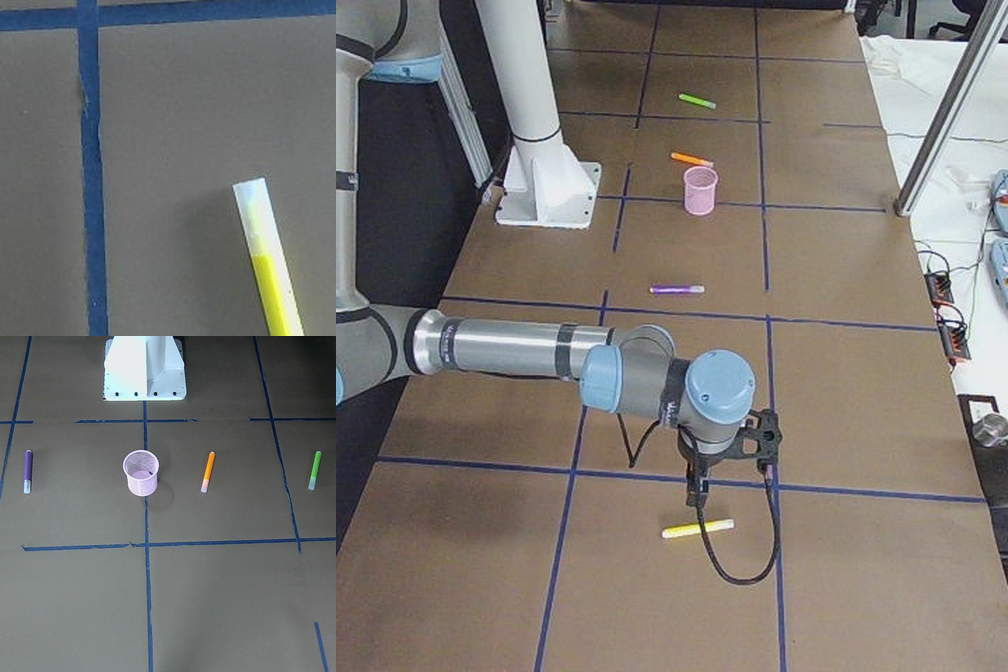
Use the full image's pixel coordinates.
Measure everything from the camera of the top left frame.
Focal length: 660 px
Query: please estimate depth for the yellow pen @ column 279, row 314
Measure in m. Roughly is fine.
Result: I'd estimate 0.32 meters.
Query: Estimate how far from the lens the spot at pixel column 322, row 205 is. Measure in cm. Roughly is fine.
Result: The camera is 33 centimeters from the spot at pixel column 322, row 205.
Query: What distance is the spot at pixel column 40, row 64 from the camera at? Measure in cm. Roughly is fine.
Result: Looks like 33 centimeters.
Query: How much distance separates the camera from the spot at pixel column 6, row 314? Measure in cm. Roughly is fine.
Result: 33 centimeters from the camera.
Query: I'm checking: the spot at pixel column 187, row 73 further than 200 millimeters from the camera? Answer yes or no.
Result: Yes.
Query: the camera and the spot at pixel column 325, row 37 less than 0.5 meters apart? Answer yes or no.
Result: Yes.
